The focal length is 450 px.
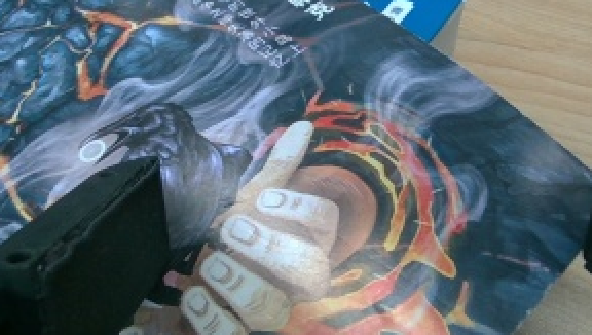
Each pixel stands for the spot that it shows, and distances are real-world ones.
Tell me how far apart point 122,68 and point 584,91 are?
0.167 m

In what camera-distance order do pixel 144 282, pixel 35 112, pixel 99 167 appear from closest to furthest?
pixel 144 282
pixel 99 167
pixel 35 112

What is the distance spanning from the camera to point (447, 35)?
0.490 feet

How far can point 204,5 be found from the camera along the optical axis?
0.149 m

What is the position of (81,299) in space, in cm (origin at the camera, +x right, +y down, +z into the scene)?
(-2.8, 1.7, 6.3)

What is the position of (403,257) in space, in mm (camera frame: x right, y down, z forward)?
(20, 16, 80)

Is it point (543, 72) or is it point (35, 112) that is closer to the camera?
point (35, 112)

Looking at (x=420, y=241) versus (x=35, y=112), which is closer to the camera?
(x=420, y=241)

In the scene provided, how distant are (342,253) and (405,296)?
0.044 ft

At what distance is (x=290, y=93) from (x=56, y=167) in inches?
2.34

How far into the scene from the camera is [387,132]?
95 mm

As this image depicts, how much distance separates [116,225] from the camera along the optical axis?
7.1 cm

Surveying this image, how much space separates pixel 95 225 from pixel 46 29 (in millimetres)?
120

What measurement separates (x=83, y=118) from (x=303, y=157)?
7.1 cm

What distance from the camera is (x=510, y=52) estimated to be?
18.1cm

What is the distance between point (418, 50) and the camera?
0.360ft

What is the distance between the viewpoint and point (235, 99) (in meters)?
0.109

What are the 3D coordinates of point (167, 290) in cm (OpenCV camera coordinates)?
(-2.3, 2.2, 8.5)

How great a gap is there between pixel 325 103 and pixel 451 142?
29 mm

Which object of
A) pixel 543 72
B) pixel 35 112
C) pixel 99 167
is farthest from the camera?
pixel 543 72

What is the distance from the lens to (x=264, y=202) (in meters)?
0.091

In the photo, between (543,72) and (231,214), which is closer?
(231,214)

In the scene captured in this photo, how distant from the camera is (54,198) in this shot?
0.102 metres
